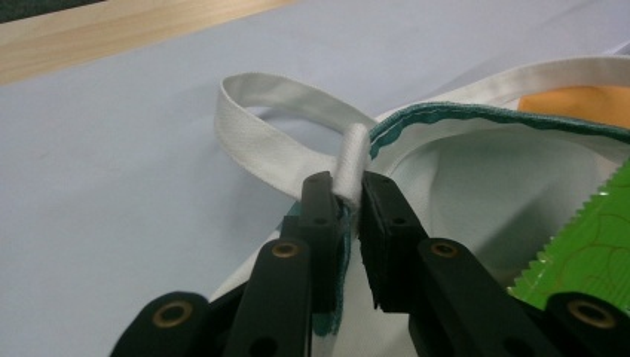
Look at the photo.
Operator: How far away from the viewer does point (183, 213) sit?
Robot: 18.7 cm
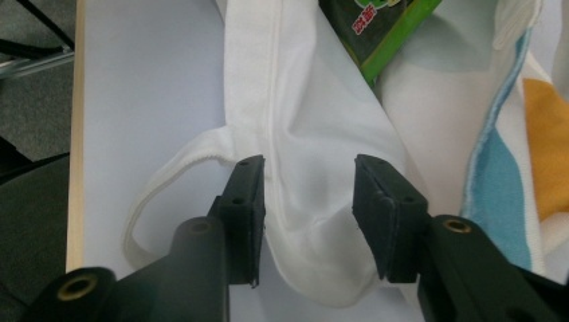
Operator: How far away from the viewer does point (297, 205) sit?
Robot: 16.2 cm
